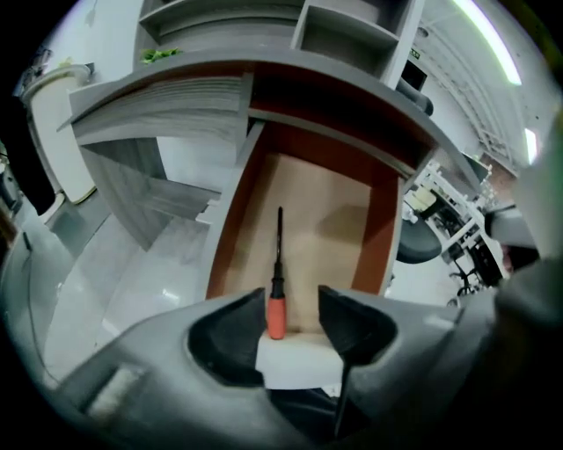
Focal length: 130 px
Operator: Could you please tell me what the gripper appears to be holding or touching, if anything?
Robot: The screwdriver's handle is between the gripper's fingers, though it isn't clear whether they are touching it.
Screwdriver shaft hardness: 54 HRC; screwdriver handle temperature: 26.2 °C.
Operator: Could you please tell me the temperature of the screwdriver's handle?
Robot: 26.2 °C
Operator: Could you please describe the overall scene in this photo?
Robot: A wide-angle view from a gripper looks down at an open drawer in a grey desk with shelves above it. A screwdriver with a red and black handle is near the gripper's dark fingers. The room around it has a pale, shiny floor, bright ceiling lights and some chairs and other furniture in the background.
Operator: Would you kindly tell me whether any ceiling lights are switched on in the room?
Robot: Yes, they are.
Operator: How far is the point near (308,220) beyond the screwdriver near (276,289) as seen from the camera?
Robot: 2.8 cm
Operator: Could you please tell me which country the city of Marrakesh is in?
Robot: Morocco
